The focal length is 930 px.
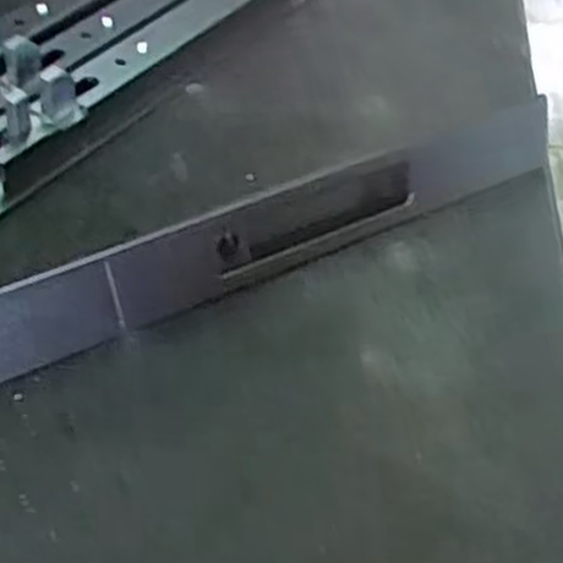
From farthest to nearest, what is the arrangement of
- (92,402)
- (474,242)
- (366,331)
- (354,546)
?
1. (474,242)
2. (366,331)
3. (92,402)
4. (354,546)

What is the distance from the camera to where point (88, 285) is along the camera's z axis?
260 mm

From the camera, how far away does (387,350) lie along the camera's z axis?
278 mm

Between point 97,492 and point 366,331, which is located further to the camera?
point 366,331

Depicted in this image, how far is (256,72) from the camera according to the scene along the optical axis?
1.199 ft

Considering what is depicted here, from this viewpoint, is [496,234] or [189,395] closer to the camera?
[189,395]

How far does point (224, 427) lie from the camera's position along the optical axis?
255 millimetres

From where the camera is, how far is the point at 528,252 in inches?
12.29

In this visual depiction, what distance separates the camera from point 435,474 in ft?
0.821

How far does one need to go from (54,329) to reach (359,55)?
0.188m

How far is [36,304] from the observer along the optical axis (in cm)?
25.3

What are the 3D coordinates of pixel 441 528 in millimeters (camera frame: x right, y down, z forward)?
(41, 63, 238)

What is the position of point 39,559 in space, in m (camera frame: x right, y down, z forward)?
(-0.059, 0.068, 0.223)

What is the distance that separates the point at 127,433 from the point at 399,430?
0.075 m

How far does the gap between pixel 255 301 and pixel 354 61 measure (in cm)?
13.6

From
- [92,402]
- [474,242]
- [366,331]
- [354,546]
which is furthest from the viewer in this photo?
[474,242]

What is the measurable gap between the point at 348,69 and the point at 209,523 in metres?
0.207

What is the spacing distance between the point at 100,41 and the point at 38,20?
1.12 inches

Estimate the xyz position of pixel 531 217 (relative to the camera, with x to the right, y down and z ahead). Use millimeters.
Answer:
(85, -22, 321)

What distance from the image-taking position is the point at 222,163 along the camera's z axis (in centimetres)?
33.3

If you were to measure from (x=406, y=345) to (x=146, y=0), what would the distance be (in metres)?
0.179

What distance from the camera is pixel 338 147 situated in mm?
343
